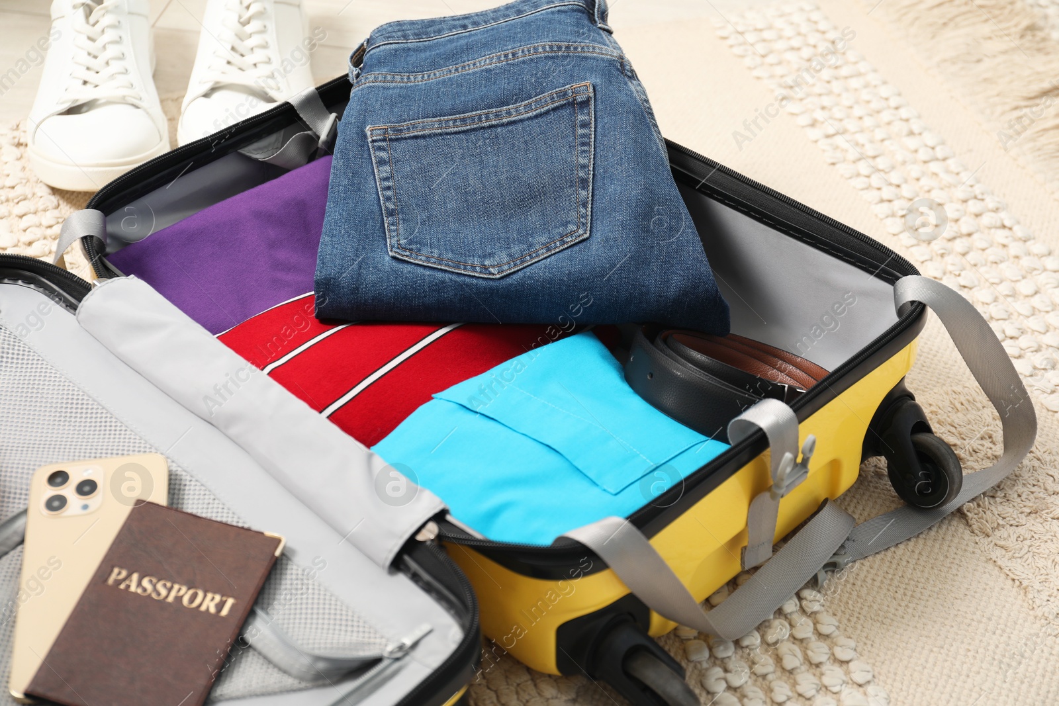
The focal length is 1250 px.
How far is the light blue folded shirt at (x=545, y=446) from me, looking through this camera? Report lengths in metres.
The distance from the camera to the light blue folded shirt at (x=545, y=446) comes out to 0.756 metres.

What's the camera's distance to the red striped shirt at (x=374, y=361)? Report lengths in metres.
The z-distance from the camera to the red striped shirt at (x=374, y=361) is 0.821 metres.

